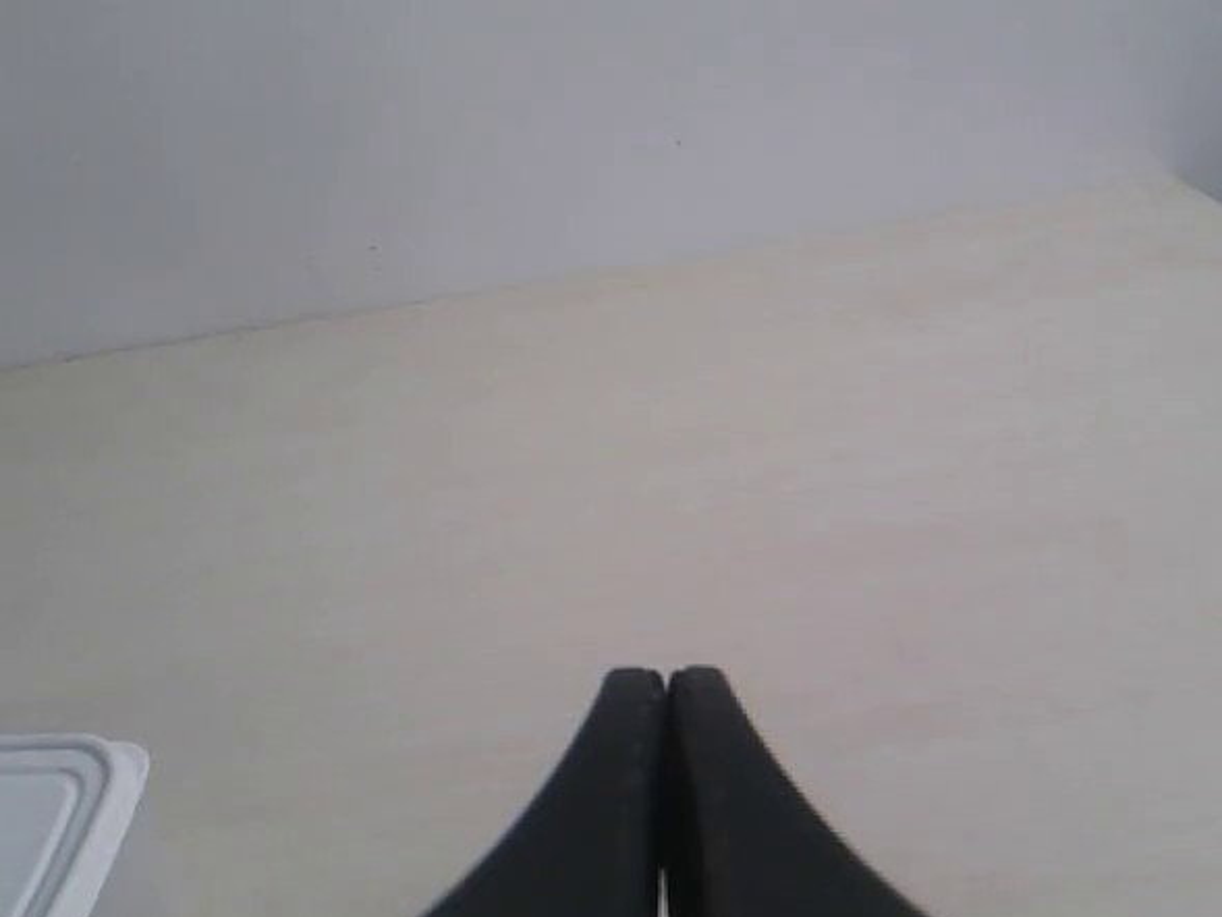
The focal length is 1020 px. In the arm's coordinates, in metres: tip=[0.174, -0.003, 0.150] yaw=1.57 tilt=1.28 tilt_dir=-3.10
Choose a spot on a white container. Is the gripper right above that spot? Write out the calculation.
White container: pixel (52, 828)
Where the gripper would land: below the image
Gap right in the image ≈ -0.176 m
Gap up in the image ≈ 0.082 m
Image right, in the arm's axes = (cos(yaw), sin(yaw)) = (cos(1.57), sin(1.57)) = (0.001, 1.000)
Image up, in the arm's axes = (-sin(yaw), cos(yaw)) = (-1.000, 0.001)
Move = gap right × image right + gap up × image up = -0.176 × (0.001, 1.000) + 0.082 × (-1.000, 0.001) = (-0.082, -0.176) m
Target = tip + move = (0.174, -0.003) + (-0.082, -0.176) = (0.092, -0.179) m
Length of the move = √((-0.082)² + (-0.176)²) = 0.194 m
Lined up (within 0.02 m)? 0.194 ≥ 0.02, so no
